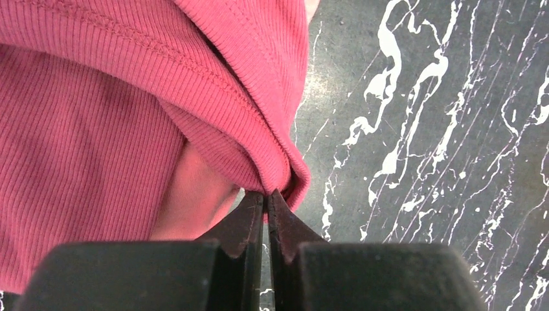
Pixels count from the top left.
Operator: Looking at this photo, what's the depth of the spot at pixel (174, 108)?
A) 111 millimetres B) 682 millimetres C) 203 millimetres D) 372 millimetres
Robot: A
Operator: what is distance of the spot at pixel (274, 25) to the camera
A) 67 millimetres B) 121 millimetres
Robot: B
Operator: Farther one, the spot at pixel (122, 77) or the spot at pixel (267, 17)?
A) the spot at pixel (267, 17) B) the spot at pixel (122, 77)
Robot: A
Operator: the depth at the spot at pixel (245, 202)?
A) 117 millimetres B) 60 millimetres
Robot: A
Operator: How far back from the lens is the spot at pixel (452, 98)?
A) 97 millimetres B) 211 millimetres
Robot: B
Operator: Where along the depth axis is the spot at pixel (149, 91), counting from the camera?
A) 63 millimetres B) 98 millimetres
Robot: B
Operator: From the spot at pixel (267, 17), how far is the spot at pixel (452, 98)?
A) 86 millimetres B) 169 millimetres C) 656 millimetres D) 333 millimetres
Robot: B
